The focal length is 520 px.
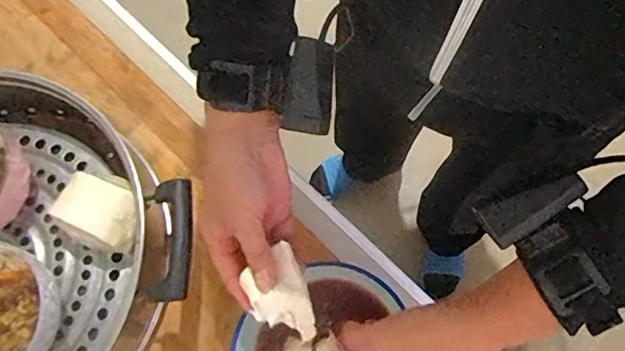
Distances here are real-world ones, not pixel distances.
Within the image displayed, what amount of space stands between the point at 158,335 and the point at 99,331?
5.4 centimetres

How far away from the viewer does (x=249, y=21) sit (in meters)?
0.402

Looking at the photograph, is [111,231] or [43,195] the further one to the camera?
[43,195]

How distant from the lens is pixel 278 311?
405mm

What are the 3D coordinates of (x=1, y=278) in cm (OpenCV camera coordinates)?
(-29.9, 9.7, 55.8)

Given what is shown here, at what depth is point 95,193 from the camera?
0.542 meters

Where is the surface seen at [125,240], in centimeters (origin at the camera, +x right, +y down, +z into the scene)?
(-17.8, 6.1, 53.9)

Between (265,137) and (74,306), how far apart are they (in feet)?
0.986

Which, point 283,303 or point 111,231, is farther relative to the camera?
point 111,231

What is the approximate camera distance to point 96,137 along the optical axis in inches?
24.58

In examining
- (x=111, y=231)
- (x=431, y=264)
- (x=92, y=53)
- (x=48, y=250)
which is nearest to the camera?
(x=111, y=231)

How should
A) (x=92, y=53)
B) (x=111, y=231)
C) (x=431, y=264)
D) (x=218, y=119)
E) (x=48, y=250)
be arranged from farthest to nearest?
(x=431, y=264), (x=92, y=53), (x=48, y=250), (x=111, y=231), (x=218, y=119)

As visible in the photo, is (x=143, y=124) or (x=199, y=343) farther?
(x=143, y=124)

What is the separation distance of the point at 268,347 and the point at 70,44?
44.9cm

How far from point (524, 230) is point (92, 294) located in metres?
0.432

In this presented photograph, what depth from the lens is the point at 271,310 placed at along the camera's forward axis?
0.406 m

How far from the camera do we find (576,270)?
311mm

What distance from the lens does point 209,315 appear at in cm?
57.0

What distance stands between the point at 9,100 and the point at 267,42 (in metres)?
0.399

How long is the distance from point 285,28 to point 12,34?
0.453 metres

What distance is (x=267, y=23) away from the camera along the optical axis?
40.4 cm

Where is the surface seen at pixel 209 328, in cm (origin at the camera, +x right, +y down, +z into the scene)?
(-10.2, 15.4, 56.6)

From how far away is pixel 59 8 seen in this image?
2.295 ft
